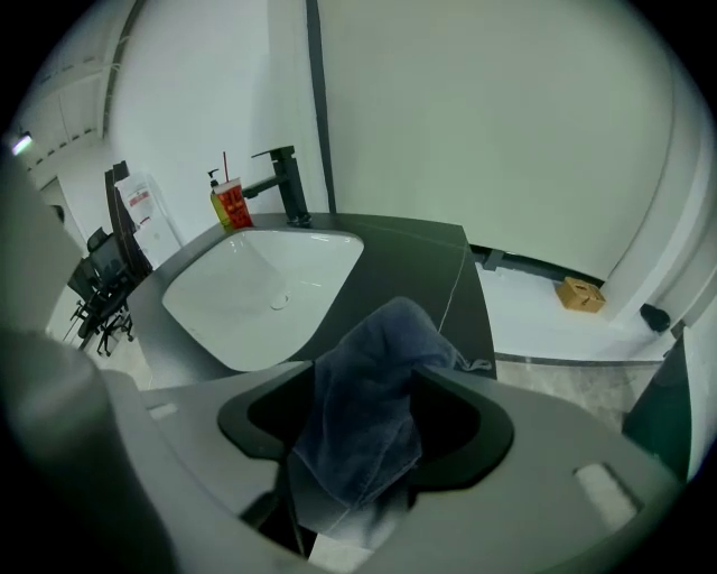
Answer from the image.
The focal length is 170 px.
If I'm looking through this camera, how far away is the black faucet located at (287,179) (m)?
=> Around 0.317 m.
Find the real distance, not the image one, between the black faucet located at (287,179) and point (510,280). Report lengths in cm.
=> 92.0 cm
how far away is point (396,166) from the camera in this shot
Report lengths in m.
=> It's 0.553 m away.
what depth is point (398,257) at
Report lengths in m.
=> Depth: 0.263 m.
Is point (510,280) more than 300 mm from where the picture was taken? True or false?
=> True
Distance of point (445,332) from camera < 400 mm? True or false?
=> True
